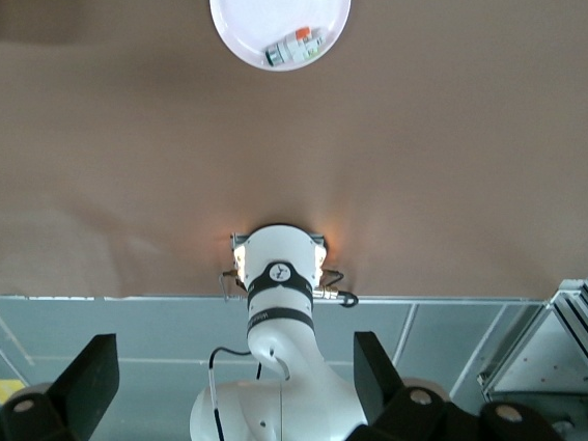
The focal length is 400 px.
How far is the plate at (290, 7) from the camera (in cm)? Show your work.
Actual size ≈ 18.7 cm
Opposite edges: (210, 7), (350, 7)
Apparent size = 350 - 210 = 140 px
Depth = focal length * actual size / apparent size = 400 * 18.7 / 140 = 53.4 cm
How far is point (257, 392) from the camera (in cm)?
55.0
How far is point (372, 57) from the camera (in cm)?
58.3
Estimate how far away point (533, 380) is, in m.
2.384
